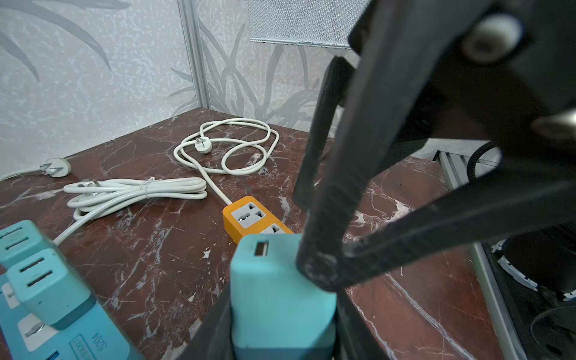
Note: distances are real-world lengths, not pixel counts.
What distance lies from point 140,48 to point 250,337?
2.229 feet

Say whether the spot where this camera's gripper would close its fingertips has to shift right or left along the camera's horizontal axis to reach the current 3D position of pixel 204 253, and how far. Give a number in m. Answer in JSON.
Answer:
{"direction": "left", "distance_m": 0.104}

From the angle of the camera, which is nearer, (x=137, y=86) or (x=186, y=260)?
(x=186, y=260)

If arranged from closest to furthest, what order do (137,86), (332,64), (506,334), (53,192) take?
(332,64), (506,334), (53,192), (137,86)

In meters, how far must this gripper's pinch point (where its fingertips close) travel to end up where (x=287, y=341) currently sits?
0.02

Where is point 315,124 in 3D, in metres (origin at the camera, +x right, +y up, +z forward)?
(0.016, 0.028, 0.112)

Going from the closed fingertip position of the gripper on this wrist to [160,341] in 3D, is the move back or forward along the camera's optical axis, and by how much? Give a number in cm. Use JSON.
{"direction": "forward", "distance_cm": 8.6}

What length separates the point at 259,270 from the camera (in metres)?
0.07

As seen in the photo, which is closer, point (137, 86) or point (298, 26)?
point (298, 26)

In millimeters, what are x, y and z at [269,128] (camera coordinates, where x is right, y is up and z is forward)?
(-46, 123, 533)

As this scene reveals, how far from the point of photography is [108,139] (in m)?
0.50

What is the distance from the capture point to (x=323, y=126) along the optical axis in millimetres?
111

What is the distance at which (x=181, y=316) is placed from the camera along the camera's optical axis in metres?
0.20

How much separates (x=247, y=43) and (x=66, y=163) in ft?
1.60

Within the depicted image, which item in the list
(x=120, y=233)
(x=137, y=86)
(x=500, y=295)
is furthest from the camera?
(x=137, y=86)

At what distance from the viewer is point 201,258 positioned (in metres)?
0.25

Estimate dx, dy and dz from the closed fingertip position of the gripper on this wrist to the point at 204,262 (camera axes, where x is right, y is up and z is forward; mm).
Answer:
(-100, -45, 148)

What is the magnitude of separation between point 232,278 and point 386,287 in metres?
0.22

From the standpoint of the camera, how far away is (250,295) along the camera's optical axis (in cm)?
7.2

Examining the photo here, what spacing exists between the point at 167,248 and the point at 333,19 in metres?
0.54

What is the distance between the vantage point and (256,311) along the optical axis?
73mm

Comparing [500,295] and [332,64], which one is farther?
[500,295]

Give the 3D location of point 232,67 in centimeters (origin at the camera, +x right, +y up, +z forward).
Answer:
(-17.0, 32.6, 63.1)

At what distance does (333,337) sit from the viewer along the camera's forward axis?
7.4 centimetres

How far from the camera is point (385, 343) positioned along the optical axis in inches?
7.43

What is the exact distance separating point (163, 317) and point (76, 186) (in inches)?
8.85

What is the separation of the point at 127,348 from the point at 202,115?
22.67 inches
